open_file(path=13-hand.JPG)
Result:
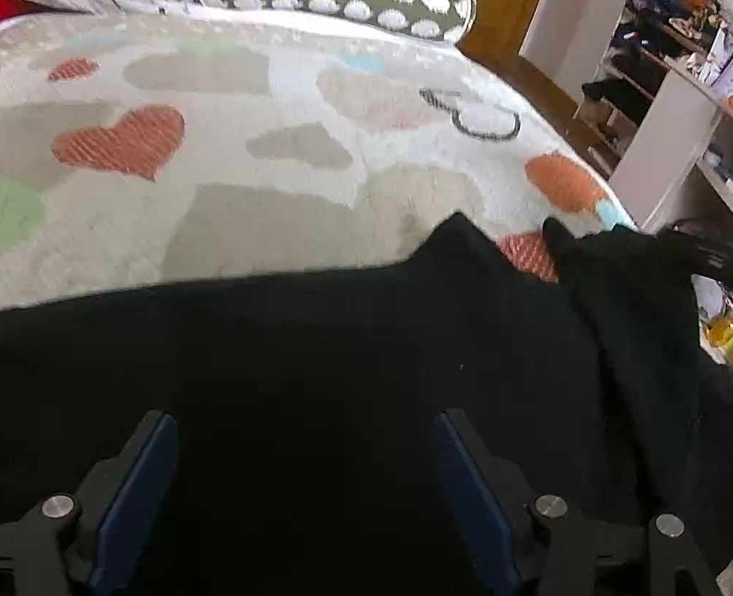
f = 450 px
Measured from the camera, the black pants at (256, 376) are 15 cm away.
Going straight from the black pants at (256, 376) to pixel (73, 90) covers 29 cm.
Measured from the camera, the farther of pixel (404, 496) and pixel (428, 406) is pixel (428, 406).
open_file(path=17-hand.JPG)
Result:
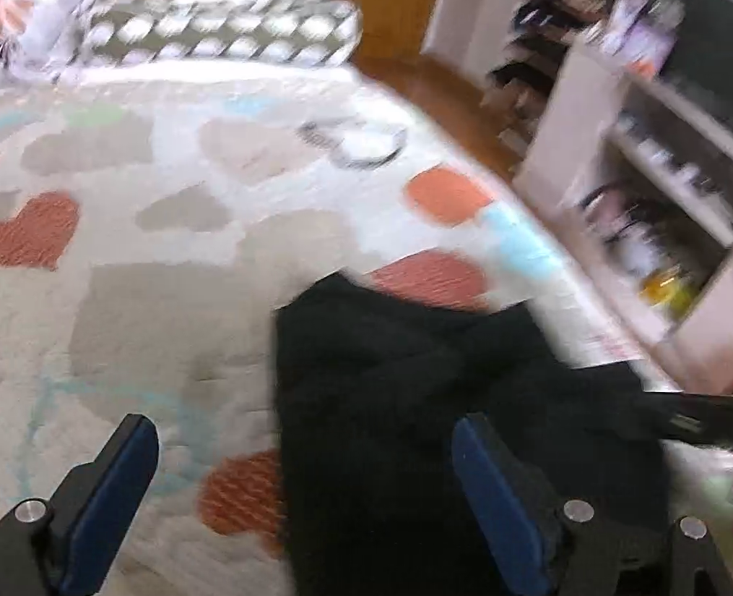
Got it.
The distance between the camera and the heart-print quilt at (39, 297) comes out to 21 cm.
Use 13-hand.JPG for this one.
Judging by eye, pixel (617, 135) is 185 cm from the camera.
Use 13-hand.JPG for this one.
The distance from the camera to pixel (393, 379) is 16 cm.
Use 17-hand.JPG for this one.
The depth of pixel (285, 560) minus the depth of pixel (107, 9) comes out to -26 cm.
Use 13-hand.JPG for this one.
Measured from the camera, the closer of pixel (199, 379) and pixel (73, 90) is pixel (199, 379).
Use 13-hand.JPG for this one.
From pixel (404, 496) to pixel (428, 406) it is 4 cm.
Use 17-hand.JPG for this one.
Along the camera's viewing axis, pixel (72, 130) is 32 cm out.
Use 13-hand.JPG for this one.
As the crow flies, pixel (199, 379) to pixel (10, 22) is 62 cm.
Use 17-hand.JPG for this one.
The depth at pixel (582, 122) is 135 cm.
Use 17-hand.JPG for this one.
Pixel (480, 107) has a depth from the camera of 226 cm.
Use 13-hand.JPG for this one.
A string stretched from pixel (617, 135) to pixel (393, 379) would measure 225 cm.
